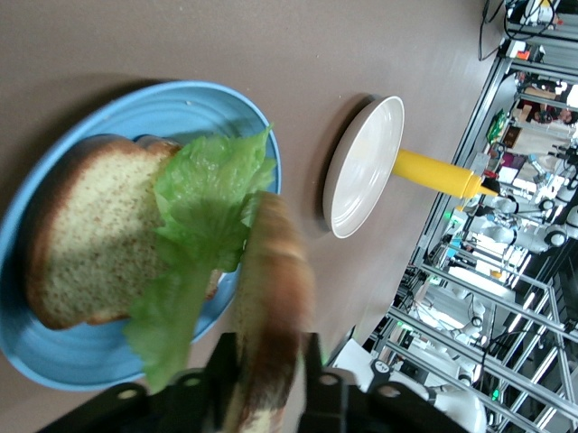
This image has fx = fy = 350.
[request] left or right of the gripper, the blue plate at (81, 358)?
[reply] left
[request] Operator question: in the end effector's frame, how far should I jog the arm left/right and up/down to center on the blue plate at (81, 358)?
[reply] left: 11.4 cm, then down: 2.3 cm
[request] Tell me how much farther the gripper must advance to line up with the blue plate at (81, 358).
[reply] 3.8 cm
